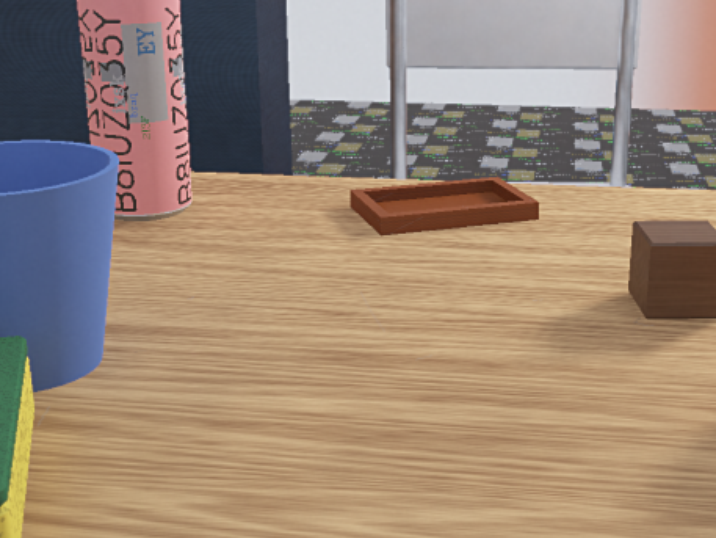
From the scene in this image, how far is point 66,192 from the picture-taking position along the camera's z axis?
0.405 m

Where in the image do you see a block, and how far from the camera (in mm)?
[679, 269], 480 mm

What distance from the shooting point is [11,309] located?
0.413 meters

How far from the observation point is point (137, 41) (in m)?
0.603

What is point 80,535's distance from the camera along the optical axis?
33.8cm

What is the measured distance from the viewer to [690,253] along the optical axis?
0.478 metres

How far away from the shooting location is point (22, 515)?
344mm

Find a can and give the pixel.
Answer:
[137,83]

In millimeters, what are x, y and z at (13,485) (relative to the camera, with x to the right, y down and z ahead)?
(-97, 61, 326)

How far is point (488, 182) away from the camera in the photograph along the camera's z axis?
674 mm

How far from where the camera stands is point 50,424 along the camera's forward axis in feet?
1.333

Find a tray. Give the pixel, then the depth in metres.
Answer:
(442,199), 0.661 metres
